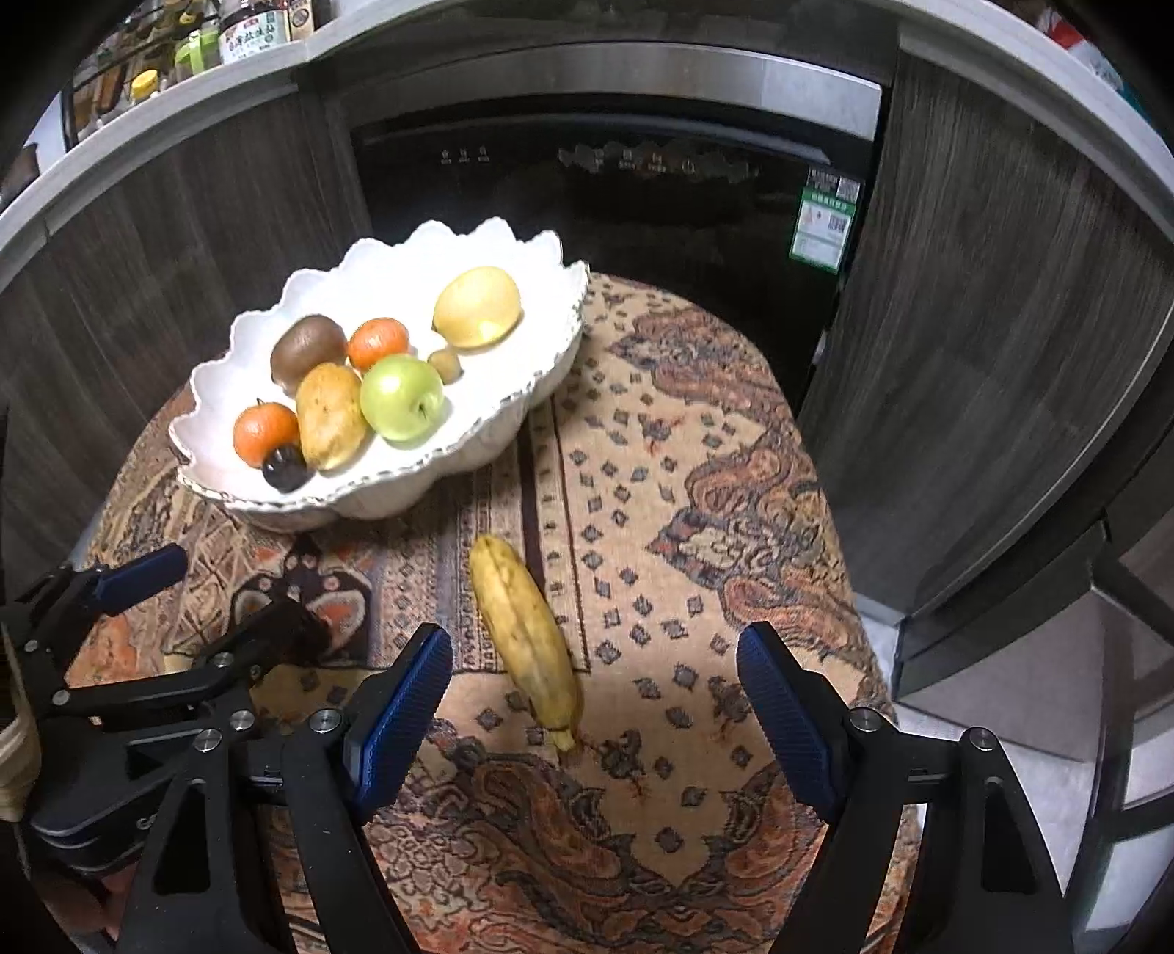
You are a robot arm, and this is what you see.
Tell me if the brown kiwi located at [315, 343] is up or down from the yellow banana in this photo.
up

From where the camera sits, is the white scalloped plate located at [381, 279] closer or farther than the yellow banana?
farther

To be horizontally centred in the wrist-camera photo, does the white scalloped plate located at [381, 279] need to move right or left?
right

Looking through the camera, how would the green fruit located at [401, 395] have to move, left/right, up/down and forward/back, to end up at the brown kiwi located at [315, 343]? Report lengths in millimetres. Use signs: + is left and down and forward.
90, -54, 35

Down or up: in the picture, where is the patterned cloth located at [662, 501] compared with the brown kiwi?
down

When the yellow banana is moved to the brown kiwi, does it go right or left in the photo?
left

